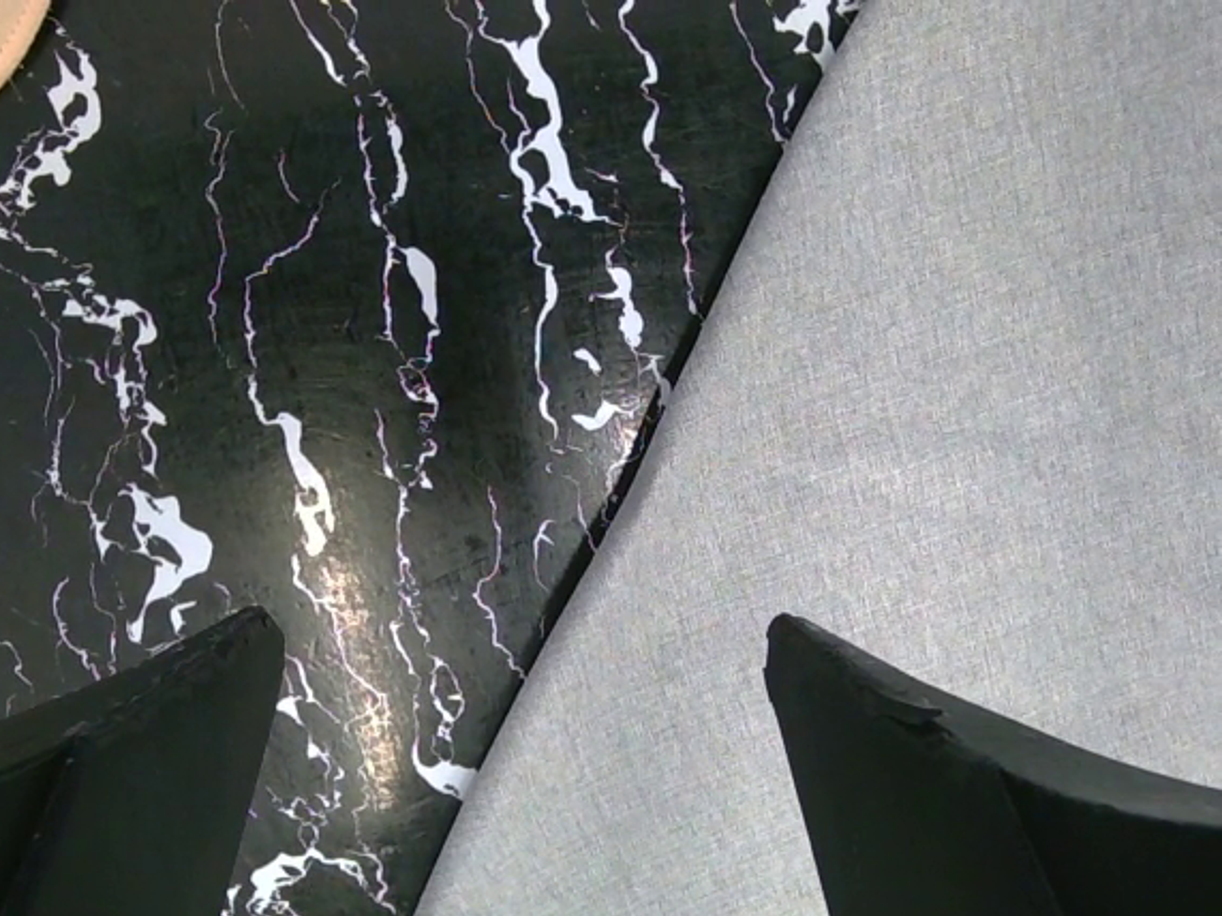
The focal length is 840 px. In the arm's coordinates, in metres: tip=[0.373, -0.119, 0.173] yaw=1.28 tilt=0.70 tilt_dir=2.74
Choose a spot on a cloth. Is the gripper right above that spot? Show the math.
Cloth: pixel (938, 439)
Where the gripper would land: (492, 500)
Gap right in the picture ≈ 0.169 m
Gap up in the picture ≈ 0.025 m
Picture right, in the arm's axes = (cos(yaw), sin(yaw)) = (cos(1.28), sin(1.28)) = (0.287, 0.958)
Picture up, in the arm's axes = (-sin(yaw), cos(yaw)) = (-0.958, 0.287)
Move = gap right × picture right + gap up × picture up = 0.169 × (0.287, 0.958) + 0.025 × (-0.958, 0.287) = (0.025, 0.169) m
Target = tip + move = (0.373, -0.119) + (0.025, 0.169) = (0.398, 0.050) m
Distance to move = √(0.025² + 0.169²) = 0.171 m
Lined up (within 0.02 m)? 0.171 ≥ 0.02, so no
